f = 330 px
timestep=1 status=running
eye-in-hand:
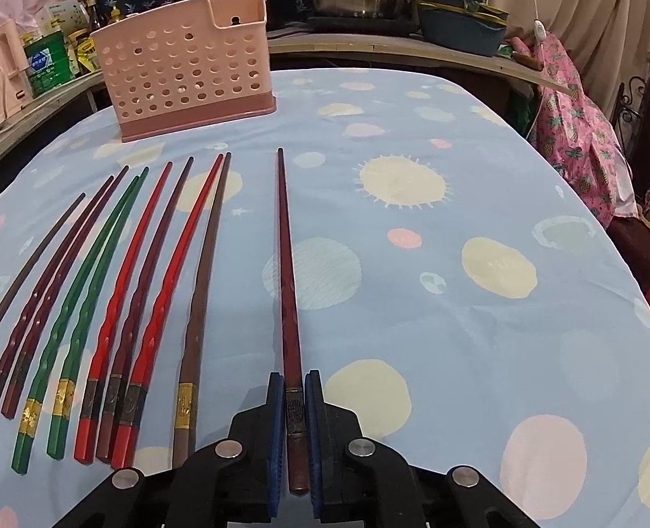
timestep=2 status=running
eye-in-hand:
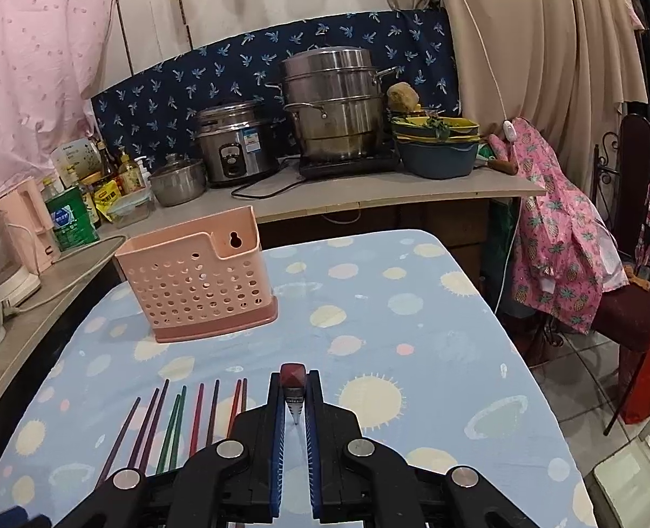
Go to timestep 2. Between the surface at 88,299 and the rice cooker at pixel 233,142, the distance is 61 cm.
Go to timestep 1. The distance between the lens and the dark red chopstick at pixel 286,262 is 17 cm.
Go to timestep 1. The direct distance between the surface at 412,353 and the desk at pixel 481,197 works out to 14 cm.
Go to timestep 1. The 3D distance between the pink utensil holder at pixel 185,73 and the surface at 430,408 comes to 36 cm.
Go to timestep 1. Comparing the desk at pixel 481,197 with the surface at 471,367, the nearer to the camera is the surface at 471,367.
